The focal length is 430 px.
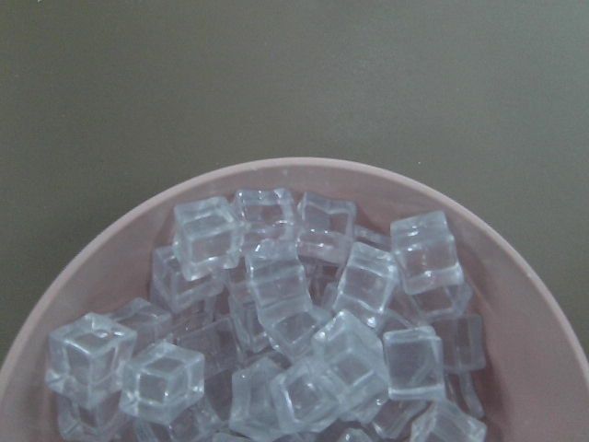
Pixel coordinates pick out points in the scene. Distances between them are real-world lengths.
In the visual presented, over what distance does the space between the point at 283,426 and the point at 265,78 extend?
0.701 feet

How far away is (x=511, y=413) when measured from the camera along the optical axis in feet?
0.604

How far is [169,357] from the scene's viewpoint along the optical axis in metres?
0.169

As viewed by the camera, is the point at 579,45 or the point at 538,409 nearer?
the point at 538,409

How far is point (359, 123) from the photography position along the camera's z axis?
0.284 m

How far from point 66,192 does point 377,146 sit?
0.193 metres

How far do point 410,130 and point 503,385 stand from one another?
0.546ft

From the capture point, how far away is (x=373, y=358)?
0.169 metres

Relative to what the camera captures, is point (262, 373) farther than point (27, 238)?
No

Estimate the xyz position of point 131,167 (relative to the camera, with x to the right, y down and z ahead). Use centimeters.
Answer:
(-9.9, -3.4, 25.9)

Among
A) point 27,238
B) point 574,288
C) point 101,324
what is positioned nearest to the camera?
point 101,324

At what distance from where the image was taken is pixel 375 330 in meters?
0.178

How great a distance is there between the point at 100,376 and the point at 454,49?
0.302 meters

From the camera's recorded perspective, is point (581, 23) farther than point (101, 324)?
Yes

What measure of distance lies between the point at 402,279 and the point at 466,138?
15.2cm

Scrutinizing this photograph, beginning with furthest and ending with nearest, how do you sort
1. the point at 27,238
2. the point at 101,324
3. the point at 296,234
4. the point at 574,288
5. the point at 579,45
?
the point at 579,45, the point at 574,288, the point at 27,238, the point at 296,234, the point at 101,324

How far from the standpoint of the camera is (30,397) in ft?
0.474

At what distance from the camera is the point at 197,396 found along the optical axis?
0.560 ft

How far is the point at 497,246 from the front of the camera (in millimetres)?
169

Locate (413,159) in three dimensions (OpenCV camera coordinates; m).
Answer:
(0.078, -0.042, 0.280)

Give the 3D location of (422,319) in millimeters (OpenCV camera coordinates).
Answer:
(56, 42, 186)

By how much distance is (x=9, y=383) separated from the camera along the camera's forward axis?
0.136 m

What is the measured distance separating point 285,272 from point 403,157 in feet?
0.465
